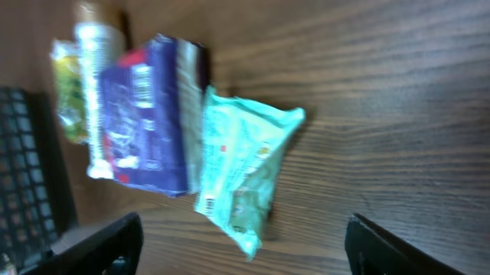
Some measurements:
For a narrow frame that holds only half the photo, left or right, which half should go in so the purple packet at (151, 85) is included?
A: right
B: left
B
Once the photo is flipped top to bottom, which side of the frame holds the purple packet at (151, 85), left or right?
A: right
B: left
B
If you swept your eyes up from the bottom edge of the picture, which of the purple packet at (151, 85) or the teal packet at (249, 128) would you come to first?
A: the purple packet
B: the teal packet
B
